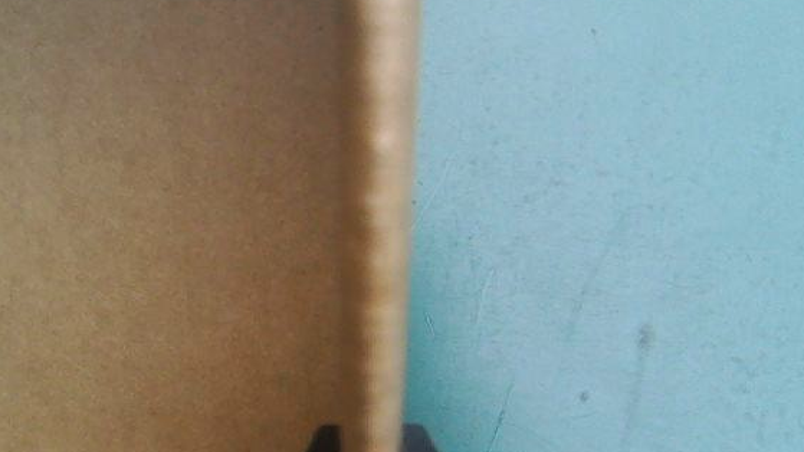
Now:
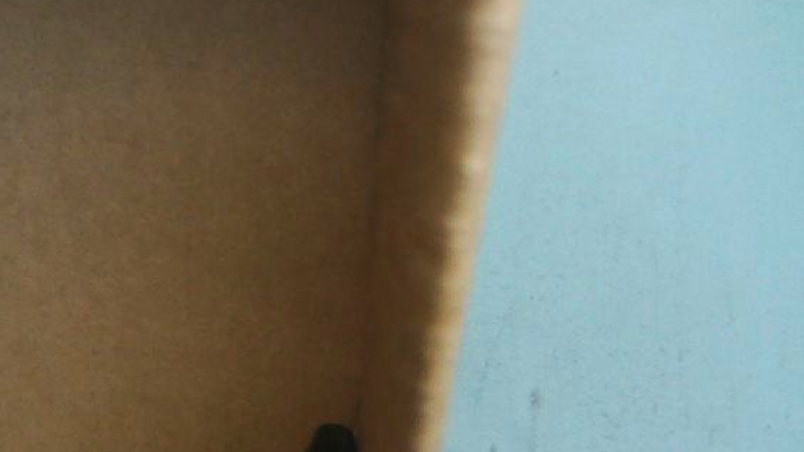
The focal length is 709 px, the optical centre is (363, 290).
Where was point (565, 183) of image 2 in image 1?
[711, 53]
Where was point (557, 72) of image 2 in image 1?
out of view
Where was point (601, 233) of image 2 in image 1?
[756, 122]
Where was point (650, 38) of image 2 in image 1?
out of view
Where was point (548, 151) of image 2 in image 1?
[690, 10]
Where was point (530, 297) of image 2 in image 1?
[648, 206]
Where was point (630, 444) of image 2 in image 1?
[768, 398]
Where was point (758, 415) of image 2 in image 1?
out of view
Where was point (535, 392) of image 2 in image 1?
[645, 328]
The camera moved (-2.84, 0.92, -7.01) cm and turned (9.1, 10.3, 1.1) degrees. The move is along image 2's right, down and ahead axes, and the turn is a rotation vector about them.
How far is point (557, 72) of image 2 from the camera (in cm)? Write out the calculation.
Same point in image 1: out of view, so can't triangulate
Depth by eye ≈ 46.3 cm
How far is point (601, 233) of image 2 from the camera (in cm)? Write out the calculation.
Same point in image 1: (756, 122)
Lens distortion: small
With the camera's turn undone = (756, 122) rotated by (-9.1, -10.3, -1.1) degrees = (594, 240)
Disparity in x = 594 - 601 = -7 px, too small to triangulate
Depth by eye ≈ 43.2 cm
